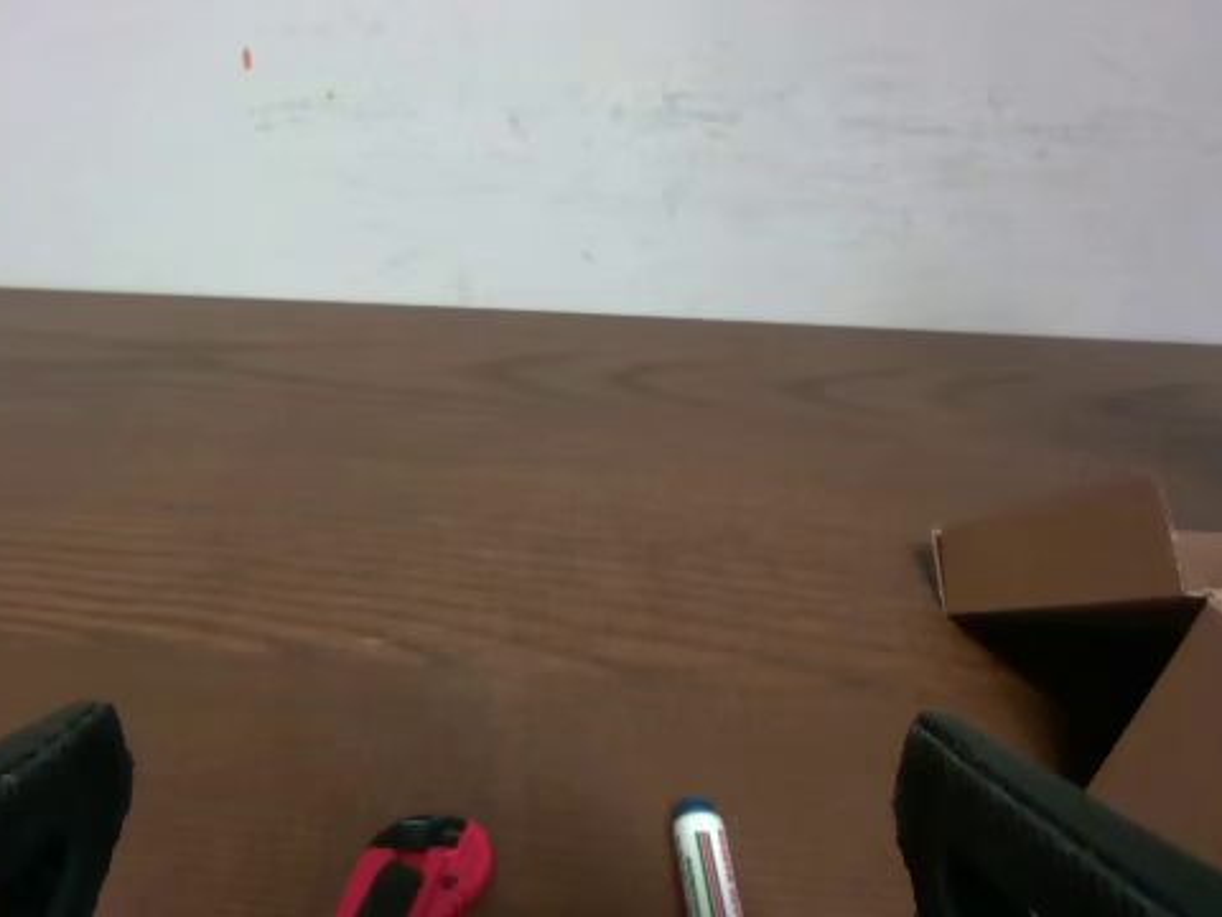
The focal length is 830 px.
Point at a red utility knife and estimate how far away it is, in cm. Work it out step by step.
Position in the image: (423, 874)
Opposite edges: (357, 866), (492, 866)
Size in the image = 492 - 357 = 135 px
True size ≈ 4.0 cm
Distance = focal length × true size / size in the image = 830 × 4.0 / 135 = 24.6 cm
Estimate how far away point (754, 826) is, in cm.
26.8
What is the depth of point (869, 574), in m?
0.38
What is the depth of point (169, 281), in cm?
60.6
